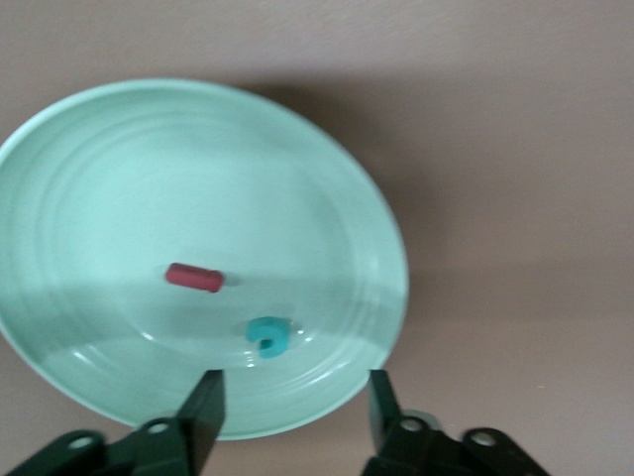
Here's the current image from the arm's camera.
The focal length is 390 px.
1. depth from camera for the point at (139, 329)
Give it in cm. Format: JSON
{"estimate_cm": 21.2}
2. depth from camera for the point at (461, 274)
Give it in cm. Format: JSON
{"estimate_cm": 21.1}
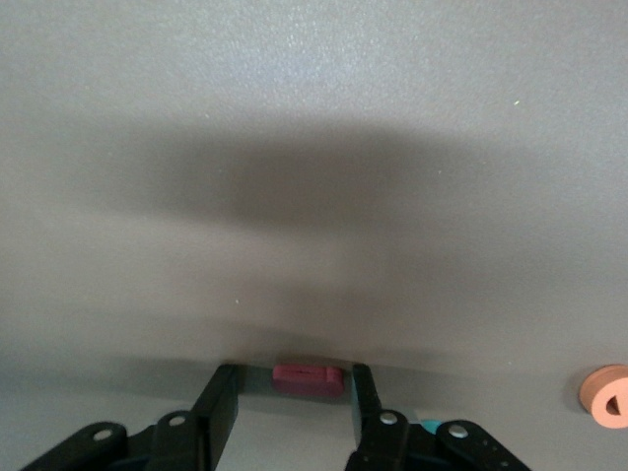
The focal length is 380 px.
3. depth from camera for the point at (381, 414)
Give it in cm. Format: JSON
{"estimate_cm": 11.6}
4. depth from camera for the point at (257, 127)
Give it in cm. Format: JSON
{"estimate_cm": 12.3}
